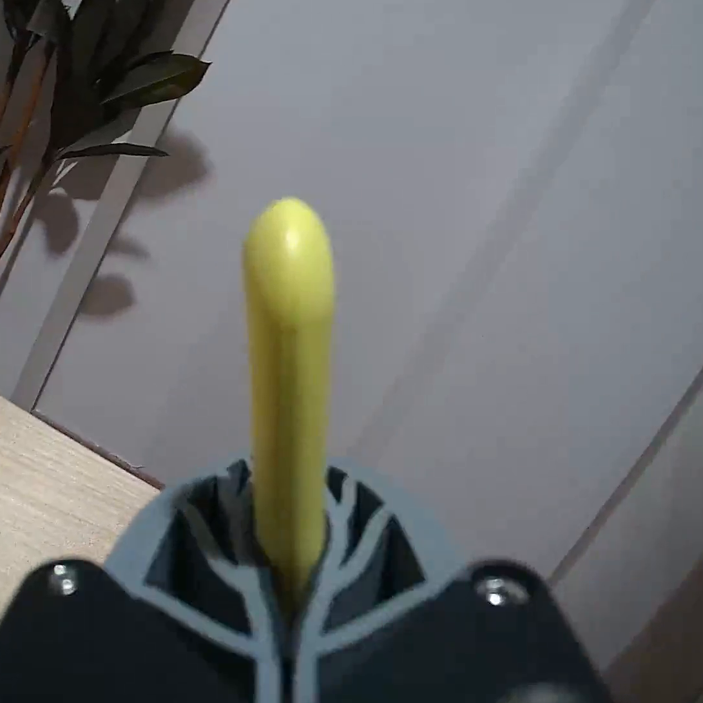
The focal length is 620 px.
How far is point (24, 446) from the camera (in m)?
0.37
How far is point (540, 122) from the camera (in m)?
1.37
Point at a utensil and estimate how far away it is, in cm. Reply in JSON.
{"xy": [288, 357], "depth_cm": 7.8}
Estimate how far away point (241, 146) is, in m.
1.47
